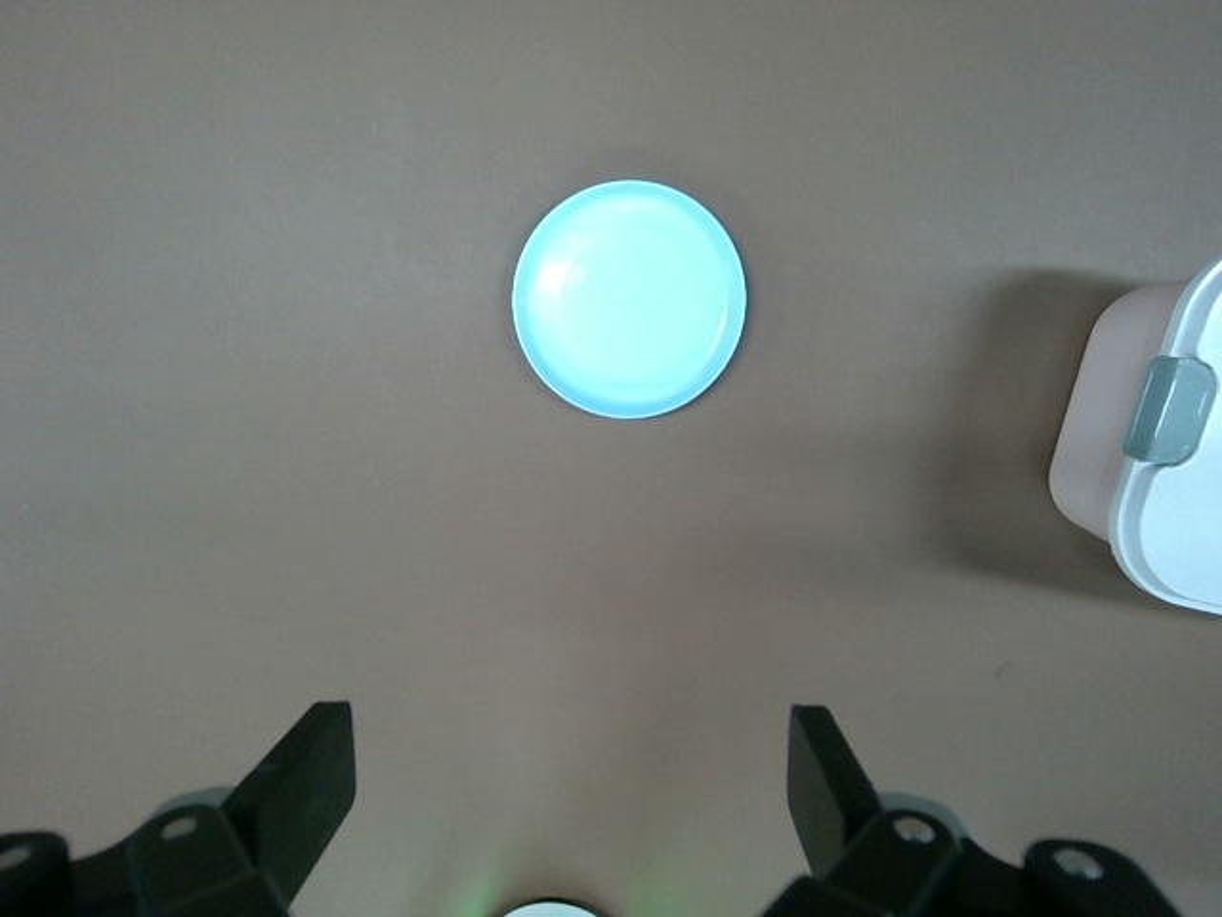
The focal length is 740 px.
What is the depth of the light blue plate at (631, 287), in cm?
57.9
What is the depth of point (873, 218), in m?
0.584
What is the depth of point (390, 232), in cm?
60.3
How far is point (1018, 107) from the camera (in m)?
0.565
